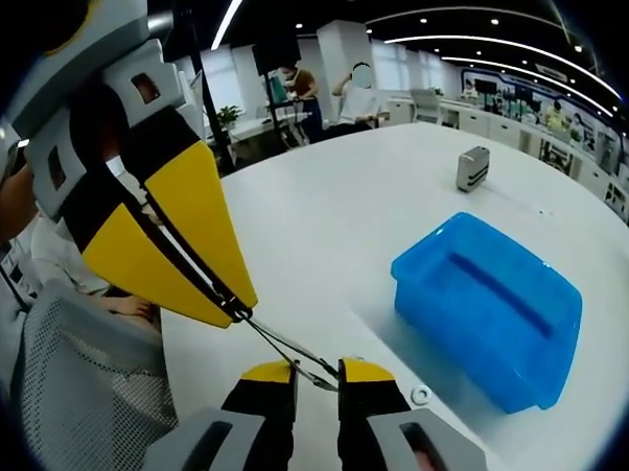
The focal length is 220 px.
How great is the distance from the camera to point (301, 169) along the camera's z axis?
0.52m

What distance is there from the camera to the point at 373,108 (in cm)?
179.9

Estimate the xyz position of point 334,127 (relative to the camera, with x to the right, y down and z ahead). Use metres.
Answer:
(0.189, -1.022, 1.913)

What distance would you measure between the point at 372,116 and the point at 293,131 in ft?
2.63

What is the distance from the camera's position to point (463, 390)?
0.357ft

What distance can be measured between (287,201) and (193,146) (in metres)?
0.35

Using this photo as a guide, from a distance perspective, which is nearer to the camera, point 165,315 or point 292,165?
point 165,315

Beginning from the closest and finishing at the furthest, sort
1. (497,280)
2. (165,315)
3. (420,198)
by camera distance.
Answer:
(497,280), (165,315), (420,198)

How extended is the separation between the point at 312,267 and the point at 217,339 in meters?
0.13

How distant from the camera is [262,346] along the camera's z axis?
0.18 m

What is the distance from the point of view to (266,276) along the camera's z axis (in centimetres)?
24.9

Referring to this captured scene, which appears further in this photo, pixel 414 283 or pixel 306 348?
pixel 306 348

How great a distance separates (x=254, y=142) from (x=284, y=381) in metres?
2.60

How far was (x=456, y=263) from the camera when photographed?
20.3 centimetres

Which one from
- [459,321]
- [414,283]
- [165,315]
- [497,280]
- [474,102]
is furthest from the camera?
[474,102]

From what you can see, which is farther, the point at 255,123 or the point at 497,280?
the point at 255,123

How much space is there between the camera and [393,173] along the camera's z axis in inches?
16.53

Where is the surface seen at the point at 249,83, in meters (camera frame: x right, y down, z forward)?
(-1.154, -2.738, 3.129)

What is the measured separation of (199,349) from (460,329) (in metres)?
0.23

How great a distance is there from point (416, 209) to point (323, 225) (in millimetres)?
143

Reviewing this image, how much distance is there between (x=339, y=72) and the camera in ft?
9.21

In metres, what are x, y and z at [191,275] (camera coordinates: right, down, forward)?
(-0.034, 0.010, 0.053)

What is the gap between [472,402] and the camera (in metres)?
0.10
